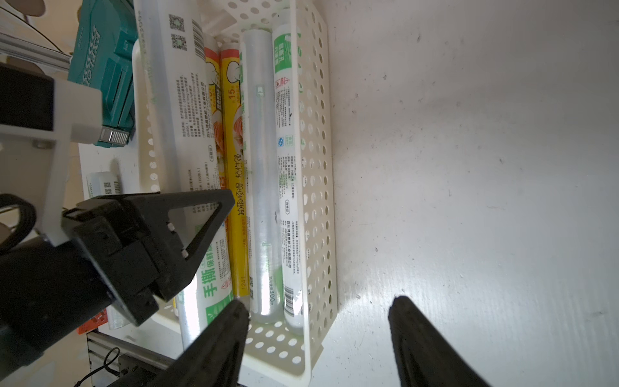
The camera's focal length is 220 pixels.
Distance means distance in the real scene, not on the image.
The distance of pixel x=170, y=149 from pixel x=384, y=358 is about 0.280 m.
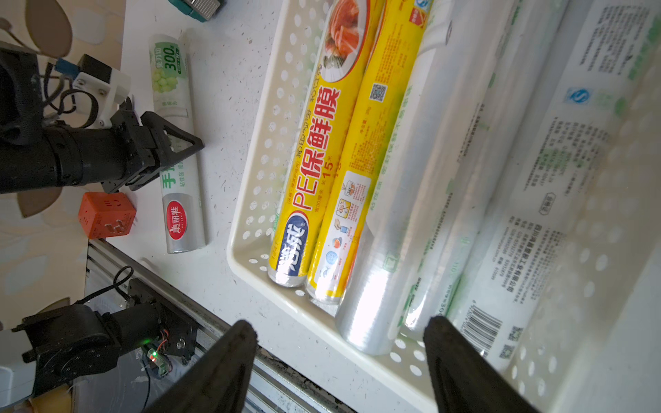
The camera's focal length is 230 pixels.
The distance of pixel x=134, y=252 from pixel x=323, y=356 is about 0.424 m.
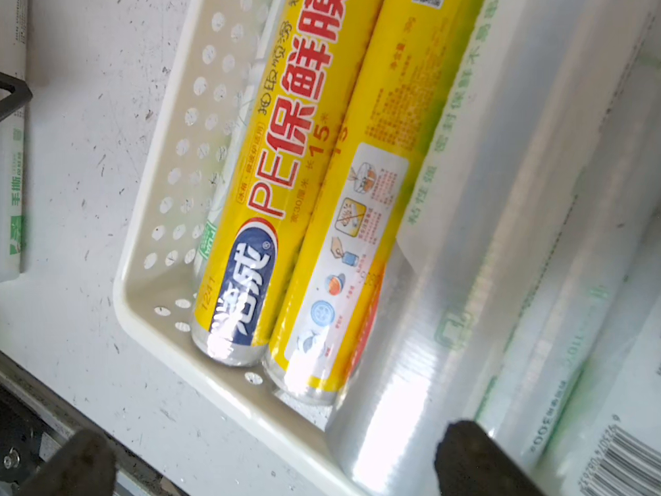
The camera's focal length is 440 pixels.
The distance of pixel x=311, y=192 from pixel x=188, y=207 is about 0.079 m.
